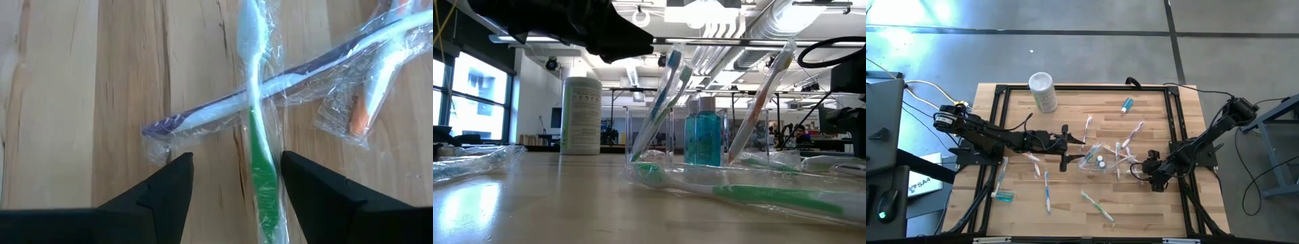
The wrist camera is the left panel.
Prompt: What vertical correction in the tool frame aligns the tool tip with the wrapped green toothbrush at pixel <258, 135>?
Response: 1.5 cm up

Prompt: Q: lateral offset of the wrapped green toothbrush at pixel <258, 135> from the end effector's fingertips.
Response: 0.6 cm right

